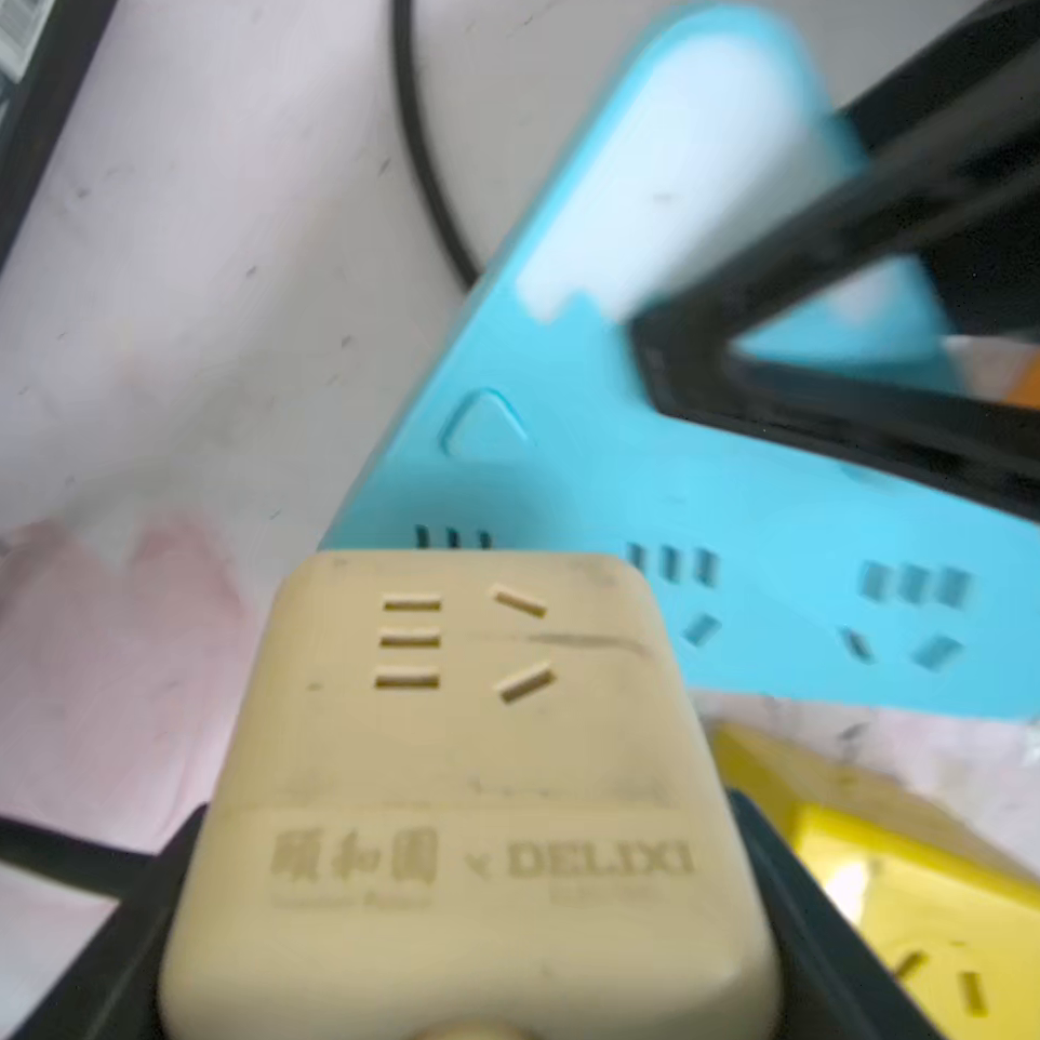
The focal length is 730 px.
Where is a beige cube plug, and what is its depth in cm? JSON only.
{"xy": [469, 912], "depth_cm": 6.4}
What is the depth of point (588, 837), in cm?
7.0
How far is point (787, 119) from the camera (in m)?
0.11
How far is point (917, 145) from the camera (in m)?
0.08
